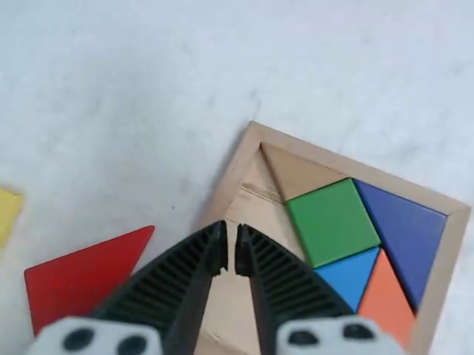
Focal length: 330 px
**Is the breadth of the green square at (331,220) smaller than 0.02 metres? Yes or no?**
No.

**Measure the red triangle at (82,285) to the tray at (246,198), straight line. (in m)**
Roughly 0.090 metres in a straight line.

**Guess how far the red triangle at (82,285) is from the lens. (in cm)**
It's roughly 16.2 centimetres from the lens.

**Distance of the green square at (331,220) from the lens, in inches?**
The depth is 6.3 inches.

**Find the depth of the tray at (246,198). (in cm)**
17.1 centimetres from the camera.

